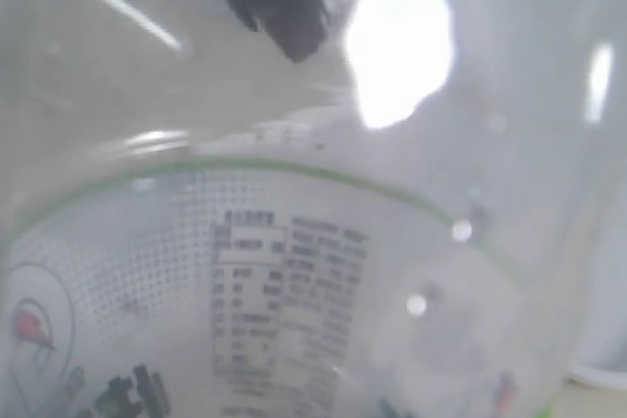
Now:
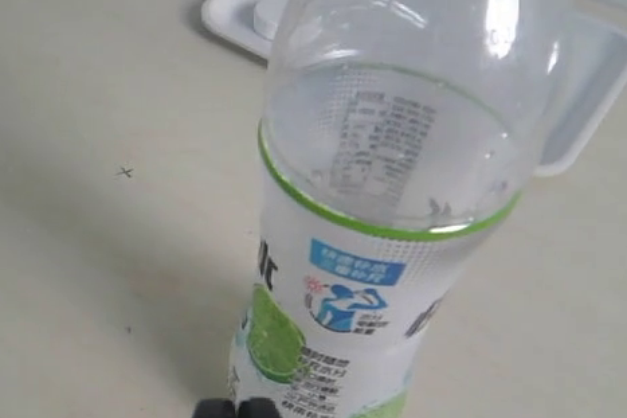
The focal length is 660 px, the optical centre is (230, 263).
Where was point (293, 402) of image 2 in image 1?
out of view
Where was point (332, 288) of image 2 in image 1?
out of view
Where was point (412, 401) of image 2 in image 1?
out of view
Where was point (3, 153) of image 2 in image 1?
out of view
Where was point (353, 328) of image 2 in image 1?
out of view
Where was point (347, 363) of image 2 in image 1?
out of view
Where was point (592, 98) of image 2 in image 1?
out of view
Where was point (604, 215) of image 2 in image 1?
out of view
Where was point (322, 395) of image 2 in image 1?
out of view
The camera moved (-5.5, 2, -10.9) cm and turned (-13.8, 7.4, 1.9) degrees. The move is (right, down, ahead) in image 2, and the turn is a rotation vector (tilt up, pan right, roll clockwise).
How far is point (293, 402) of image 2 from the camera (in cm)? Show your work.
In image 1: out of view, so can't triangulate
Depth by eye ≈ 22.3 cm
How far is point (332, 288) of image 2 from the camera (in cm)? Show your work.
In image 1: out of view, so can't triangulate
Depth by eye ≈ 17.7 cm
